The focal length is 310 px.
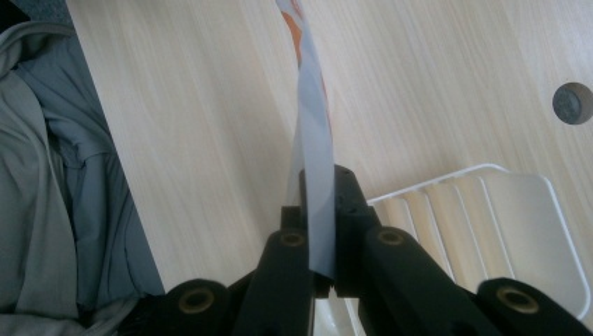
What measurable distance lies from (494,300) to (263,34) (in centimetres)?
35.5

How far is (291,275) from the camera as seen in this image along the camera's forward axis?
0.061m

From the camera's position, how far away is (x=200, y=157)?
0.345m

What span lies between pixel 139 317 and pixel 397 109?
1.632 ft

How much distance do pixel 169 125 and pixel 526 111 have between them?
411mm

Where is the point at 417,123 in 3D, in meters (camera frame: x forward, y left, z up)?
(0.348, -0.139, 0.050)

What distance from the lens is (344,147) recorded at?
346 mm

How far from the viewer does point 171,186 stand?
0.344m

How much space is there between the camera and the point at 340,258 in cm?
7.9

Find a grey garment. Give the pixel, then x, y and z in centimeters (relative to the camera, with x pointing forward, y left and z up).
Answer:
(48,174), at (36.5, 29.9, -0.8)

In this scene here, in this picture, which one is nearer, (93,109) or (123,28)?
(123,28)

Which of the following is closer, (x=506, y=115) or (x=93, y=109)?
(x=506, y=115)

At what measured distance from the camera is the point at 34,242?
1.167ft

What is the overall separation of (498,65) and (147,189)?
1.406 feet

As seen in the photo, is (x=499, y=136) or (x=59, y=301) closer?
(x=499, y=136)

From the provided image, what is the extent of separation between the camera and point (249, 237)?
341mm

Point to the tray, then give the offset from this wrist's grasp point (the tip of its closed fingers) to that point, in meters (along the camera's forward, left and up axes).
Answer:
(553, 231), offset (0.154, -0.218, -0.050)

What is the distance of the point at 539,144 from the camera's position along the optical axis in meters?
0.347

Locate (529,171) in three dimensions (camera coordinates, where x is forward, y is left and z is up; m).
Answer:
(0.345, -0.267, -0.004)
